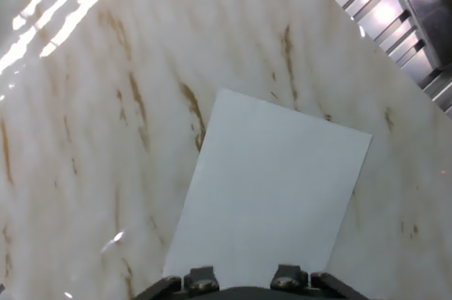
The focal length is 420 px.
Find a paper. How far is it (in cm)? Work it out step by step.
Position in the image: (281, 158)
Edges: (191, 181), (339, 227)
Size in pixels = √((339 - 191)² + (227 - 181)²) = 155 px
Physical size ≈ 20.7 cm
Distance from the camera = focal length × physical size / size in pixels = 420 × 20.7 / 155 = 56.1 cm
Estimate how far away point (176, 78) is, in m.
0.561
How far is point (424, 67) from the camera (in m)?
0.534
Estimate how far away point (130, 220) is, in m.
0.585
